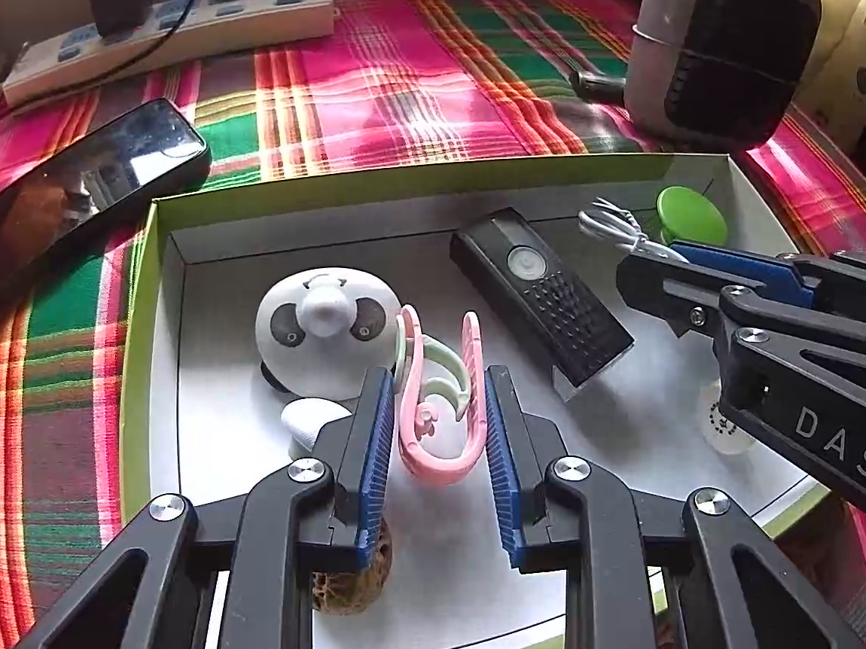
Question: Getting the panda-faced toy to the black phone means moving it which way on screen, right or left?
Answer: Left.

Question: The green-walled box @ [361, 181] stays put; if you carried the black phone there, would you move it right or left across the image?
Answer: Right.

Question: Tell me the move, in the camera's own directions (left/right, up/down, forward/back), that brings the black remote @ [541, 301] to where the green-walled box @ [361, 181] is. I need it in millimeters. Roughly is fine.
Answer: Left by 57 mm, then up by 39 mm, then forward by 10 mm.

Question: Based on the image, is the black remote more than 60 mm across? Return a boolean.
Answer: False

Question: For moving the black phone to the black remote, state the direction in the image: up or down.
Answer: Down.

